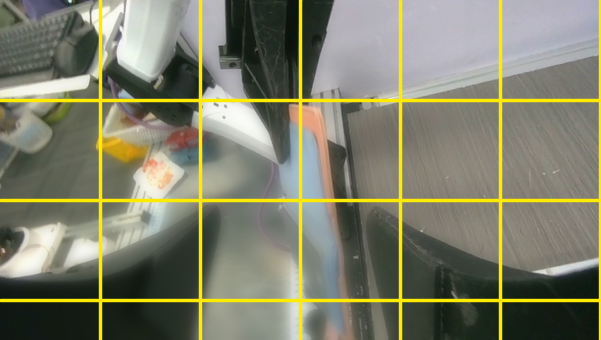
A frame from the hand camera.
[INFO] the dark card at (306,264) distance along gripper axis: 14 mm
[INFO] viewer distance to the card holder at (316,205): 181 mm
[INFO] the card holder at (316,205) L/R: right
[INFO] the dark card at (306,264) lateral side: right
